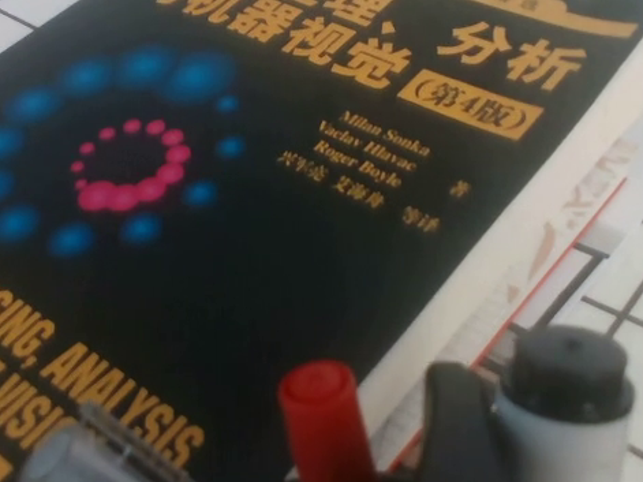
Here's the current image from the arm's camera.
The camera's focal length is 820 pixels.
What's the camera's distance to the red-capped pen near <331, 456>, in inches?
Answer:
Close to 3.8 inches.
Estimate, in the real 3D scene, the distance from the red-capped pen near <331, 456> to the point at <112, 208>. (Unit: inches)
Answer:
6.1 inches
Which one's nearer, the point at <326, 322> or the point at <610, 62>?
Answer:
Closer: the point at <326, 322>
